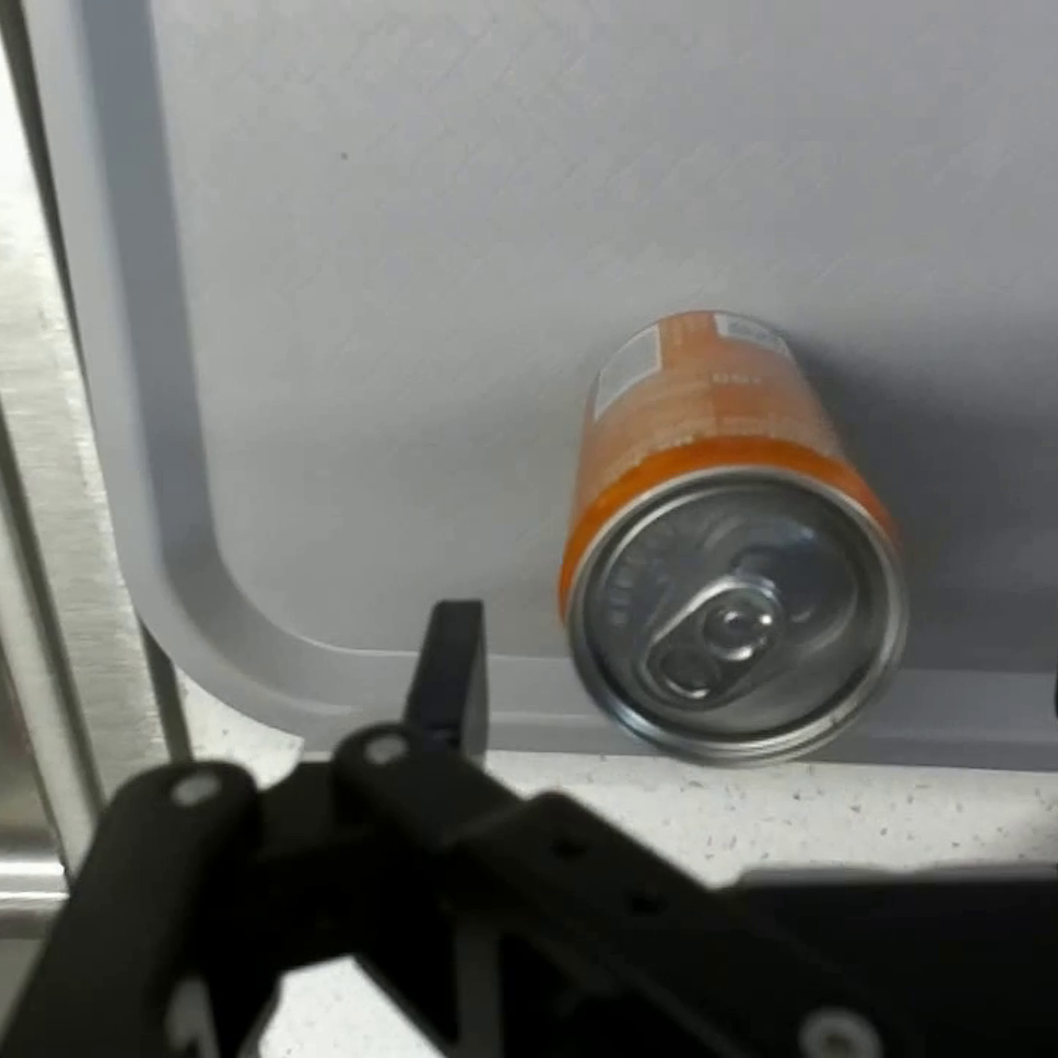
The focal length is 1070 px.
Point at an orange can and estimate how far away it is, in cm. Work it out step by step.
Location: (729, 585)
Opposite edges: (569, 635), (852, 465)
Span in the image = √((852 - 569)² + (635 - 465)²) = 330 px
Physical span ≈ 5.2 cm
Depth = focal length × physical span / span in the image = 1070 × 5.2 / 330 = 16.9 cm
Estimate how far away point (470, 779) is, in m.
0.11
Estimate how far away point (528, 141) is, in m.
0.24
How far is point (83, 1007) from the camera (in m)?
0.08
